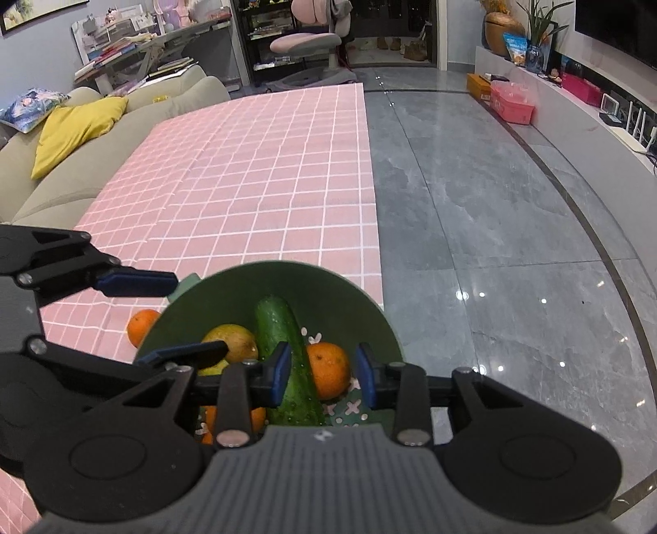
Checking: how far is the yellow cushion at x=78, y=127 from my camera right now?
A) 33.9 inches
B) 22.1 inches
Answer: A)
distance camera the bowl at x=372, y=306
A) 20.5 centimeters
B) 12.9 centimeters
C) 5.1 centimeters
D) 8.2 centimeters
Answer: A)
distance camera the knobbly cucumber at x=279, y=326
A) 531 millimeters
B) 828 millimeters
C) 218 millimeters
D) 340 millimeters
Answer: C)
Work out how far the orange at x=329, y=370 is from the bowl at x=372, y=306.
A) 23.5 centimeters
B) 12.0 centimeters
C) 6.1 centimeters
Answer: C)
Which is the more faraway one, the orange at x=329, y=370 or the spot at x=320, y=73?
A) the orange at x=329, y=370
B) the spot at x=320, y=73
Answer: B)
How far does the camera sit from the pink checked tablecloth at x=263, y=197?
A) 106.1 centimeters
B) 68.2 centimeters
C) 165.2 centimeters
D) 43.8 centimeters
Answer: D)
